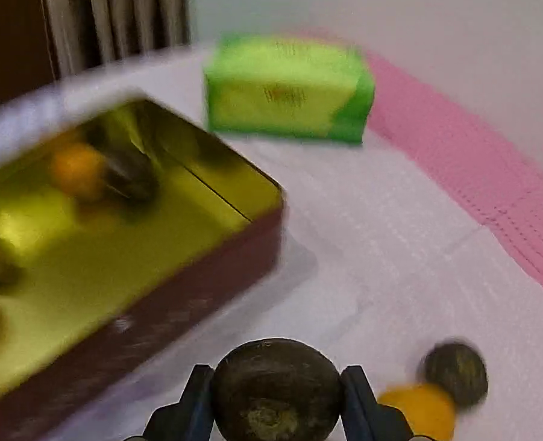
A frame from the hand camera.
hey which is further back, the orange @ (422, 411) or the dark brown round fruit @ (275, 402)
orange

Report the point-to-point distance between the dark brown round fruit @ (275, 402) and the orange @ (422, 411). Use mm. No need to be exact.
73

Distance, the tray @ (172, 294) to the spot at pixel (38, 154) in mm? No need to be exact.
175

